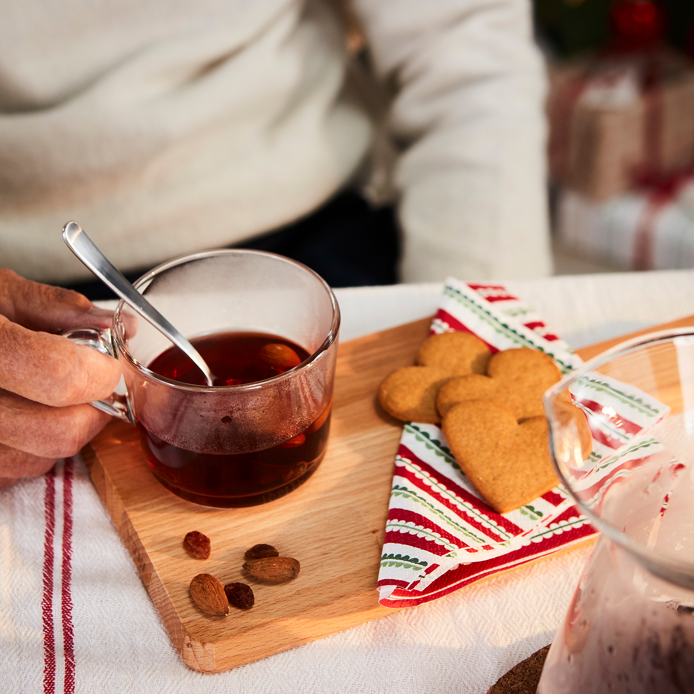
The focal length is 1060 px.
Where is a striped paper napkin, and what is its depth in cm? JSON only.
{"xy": [453, 506], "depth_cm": 43.5}
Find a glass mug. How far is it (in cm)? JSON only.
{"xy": [227, 415], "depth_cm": 41.3}
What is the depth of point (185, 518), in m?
0.444
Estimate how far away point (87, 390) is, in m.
0.424
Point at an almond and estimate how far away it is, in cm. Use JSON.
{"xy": [272, 568], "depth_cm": 41.5}
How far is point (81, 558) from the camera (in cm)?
43.6
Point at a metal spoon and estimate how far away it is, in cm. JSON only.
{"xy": [127, 290], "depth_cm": 43.7}
